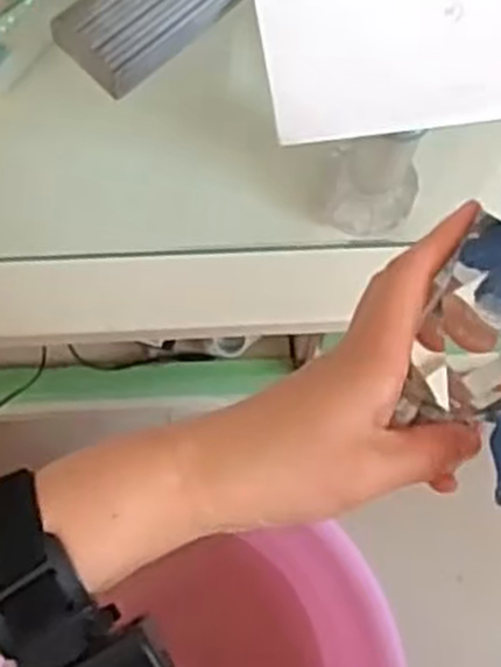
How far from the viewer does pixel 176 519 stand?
34.1 cm

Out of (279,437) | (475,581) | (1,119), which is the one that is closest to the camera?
(279,437)

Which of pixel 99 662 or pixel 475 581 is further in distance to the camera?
pixel 475 581

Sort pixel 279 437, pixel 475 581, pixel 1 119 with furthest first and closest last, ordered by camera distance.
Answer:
pixel 475 581 → pixel 1 119 → pixel 279 437

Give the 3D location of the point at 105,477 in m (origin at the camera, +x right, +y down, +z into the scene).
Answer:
(-0.053, 0.052, 0.342)

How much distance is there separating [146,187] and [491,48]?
0.280 meters

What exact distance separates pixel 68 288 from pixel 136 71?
244 millimetres

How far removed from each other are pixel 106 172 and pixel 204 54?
11.7 cm

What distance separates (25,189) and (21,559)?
0.390 meters

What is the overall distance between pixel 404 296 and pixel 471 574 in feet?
1.926

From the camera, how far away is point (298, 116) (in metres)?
0.501

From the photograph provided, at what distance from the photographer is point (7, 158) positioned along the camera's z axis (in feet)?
2.135

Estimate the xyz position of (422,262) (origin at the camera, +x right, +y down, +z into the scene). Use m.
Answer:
(0.070, -0.030, 0.373)

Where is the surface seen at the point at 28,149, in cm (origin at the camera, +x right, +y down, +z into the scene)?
(-16.3, -13.5, 65.2)

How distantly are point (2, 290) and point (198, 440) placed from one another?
0.388 metres

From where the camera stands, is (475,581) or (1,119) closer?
(1,119)

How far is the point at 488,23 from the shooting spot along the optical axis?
0.516 m

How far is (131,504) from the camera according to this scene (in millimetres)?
338

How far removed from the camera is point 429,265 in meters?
0.373

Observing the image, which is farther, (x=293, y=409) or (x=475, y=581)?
(x=475, y=581)

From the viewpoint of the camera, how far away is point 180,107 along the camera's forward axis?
2.152 feet

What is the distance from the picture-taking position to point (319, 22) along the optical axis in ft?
1.674

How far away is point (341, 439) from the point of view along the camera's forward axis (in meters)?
0.349
